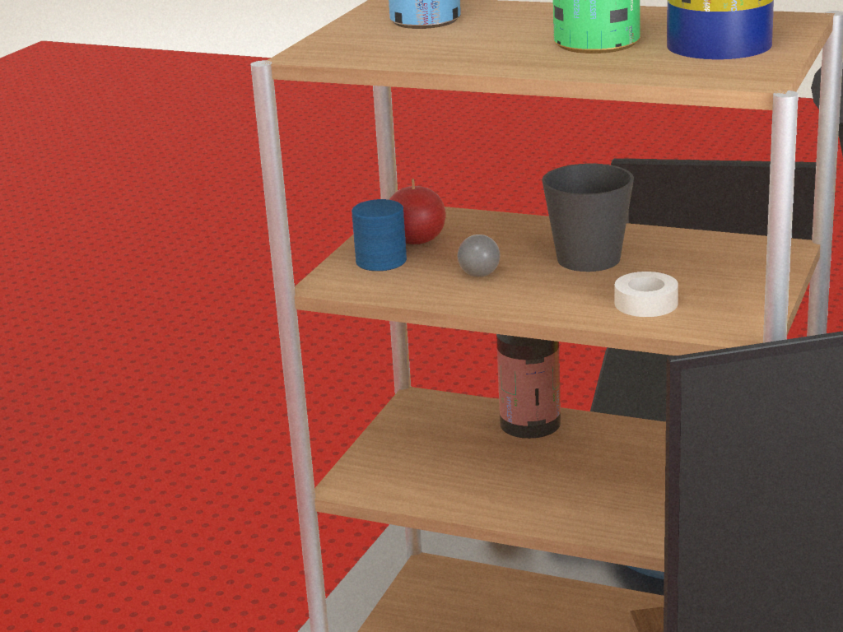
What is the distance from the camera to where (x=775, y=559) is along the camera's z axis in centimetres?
126.4

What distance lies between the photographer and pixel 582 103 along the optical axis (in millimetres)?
6117

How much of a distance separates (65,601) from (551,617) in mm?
1780

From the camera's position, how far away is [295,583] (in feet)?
10.592

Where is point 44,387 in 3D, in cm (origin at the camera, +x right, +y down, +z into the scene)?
(-100.8, 19.0, 412.0)

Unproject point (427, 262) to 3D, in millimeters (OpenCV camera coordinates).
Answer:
(6, -52, 1484)

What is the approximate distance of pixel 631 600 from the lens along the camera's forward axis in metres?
1.711

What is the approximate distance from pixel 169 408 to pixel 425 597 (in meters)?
2.326

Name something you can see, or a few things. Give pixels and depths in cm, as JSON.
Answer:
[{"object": "ball", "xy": [478, 255], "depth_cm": 141.9}, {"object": "cylinder", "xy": [379, 234], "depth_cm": 145.3}]

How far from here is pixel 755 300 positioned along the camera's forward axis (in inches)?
53.64

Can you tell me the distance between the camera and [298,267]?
15.624 feet

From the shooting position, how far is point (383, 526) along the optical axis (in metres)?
3.407

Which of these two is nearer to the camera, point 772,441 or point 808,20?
point 772,441

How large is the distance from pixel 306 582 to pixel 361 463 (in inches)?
5.19

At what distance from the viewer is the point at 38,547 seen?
134.16 inches

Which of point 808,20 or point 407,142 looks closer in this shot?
point 808,20

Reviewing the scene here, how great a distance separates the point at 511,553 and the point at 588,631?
192 millimetres
